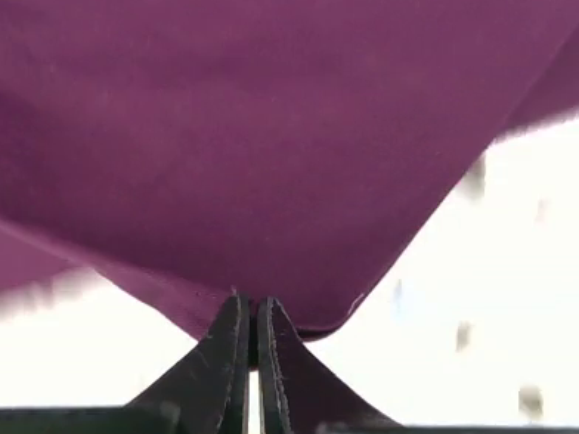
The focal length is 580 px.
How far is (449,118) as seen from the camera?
215 mm

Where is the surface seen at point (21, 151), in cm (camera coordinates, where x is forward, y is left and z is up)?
(21.2, 10.0, 2.5)

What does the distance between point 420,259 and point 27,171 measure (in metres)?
0.167

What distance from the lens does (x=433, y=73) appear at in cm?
21.4

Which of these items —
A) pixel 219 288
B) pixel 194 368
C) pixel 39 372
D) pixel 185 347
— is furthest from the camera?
pixel 39 372

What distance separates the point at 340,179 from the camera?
21.3 centimetres

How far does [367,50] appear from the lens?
0.213 metres

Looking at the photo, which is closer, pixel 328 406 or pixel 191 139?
pixel 328 406

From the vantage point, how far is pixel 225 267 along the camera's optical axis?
0.208 meters

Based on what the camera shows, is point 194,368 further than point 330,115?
No

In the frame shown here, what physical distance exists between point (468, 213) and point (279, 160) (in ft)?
0.296

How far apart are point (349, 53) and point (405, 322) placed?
0.419 feet

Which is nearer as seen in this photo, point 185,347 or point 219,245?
point 219,245

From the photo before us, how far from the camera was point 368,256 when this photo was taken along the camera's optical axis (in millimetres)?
212

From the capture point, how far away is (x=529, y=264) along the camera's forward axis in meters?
0.254

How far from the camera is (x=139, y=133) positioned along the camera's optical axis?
0.212 m

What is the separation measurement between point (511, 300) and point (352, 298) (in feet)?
0.302

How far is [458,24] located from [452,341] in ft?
0.463

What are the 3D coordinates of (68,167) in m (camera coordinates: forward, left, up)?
(0.212, 0.082, 0.018)

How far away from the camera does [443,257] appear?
0.850 feet

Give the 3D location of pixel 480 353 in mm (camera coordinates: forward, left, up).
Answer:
(272, -89, -64)

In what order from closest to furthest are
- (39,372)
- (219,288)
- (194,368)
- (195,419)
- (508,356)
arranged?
(195,419) → (194,368) → (219,288) → (508,356) → (39,372)

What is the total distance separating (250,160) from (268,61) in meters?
0.037
